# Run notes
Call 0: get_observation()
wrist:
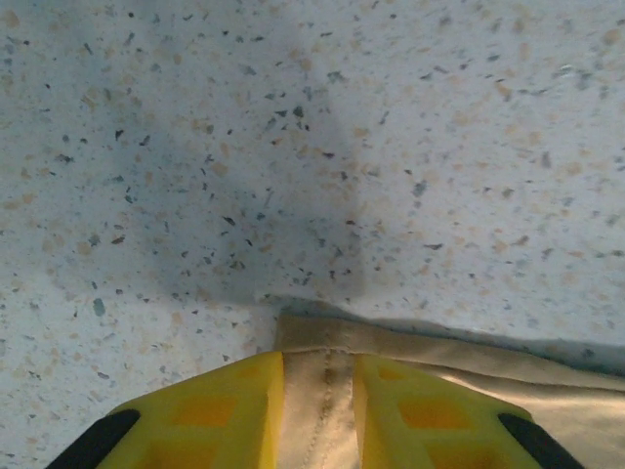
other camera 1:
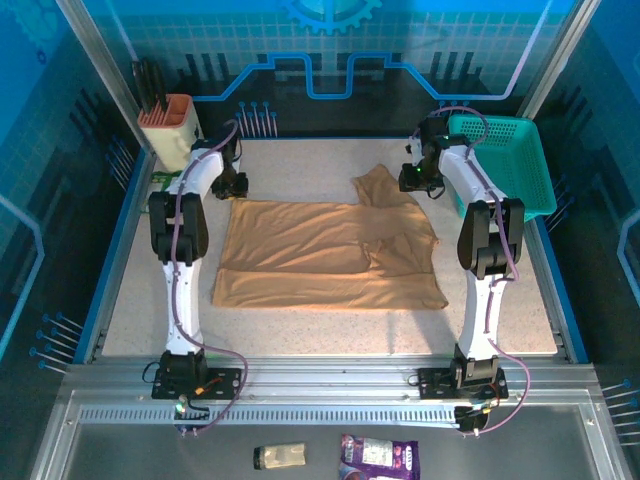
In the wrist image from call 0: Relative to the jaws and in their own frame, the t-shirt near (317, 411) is 0.0 centimeters right, 2.4 centimeters down and 0.8 centimeters forward.
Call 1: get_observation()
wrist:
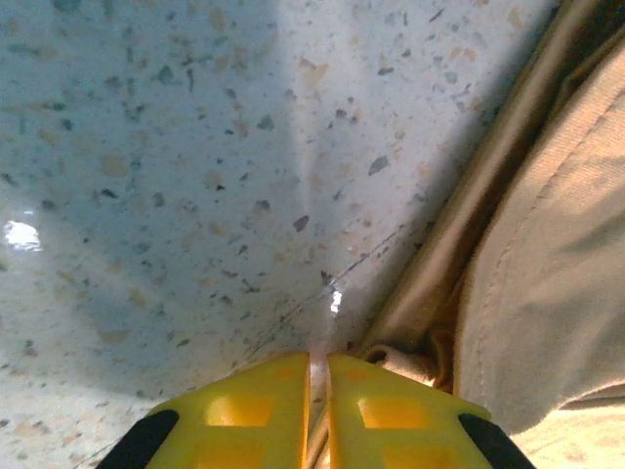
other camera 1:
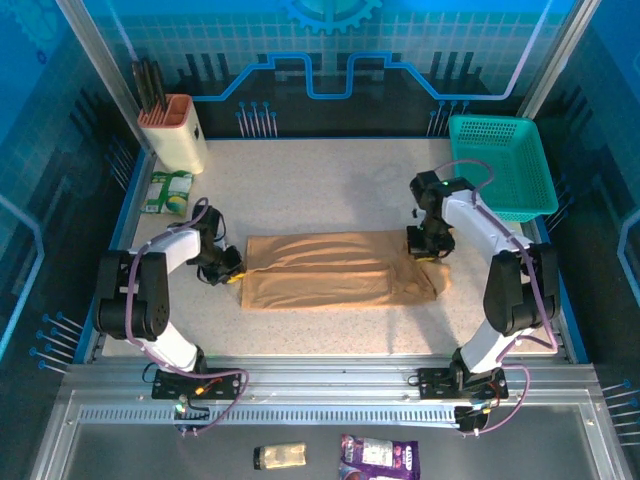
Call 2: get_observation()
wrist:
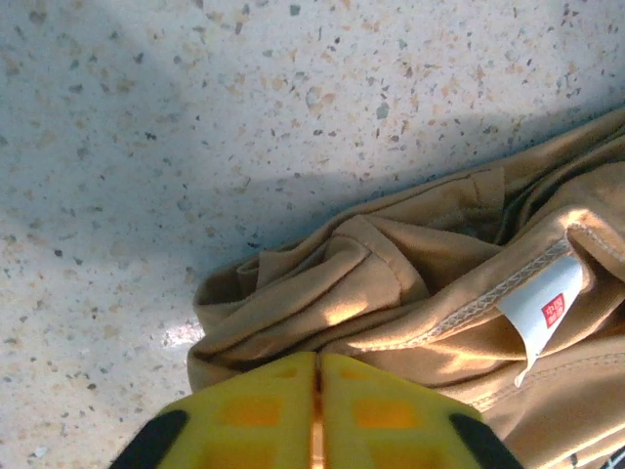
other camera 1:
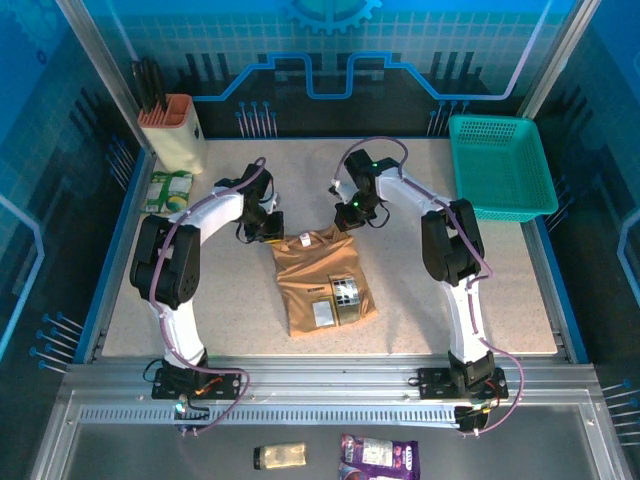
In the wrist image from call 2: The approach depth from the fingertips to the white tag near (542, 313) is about 1.4 centimeters.
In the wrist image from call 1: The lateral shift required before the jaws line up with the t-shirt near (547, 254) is 5.5 centimeters right.
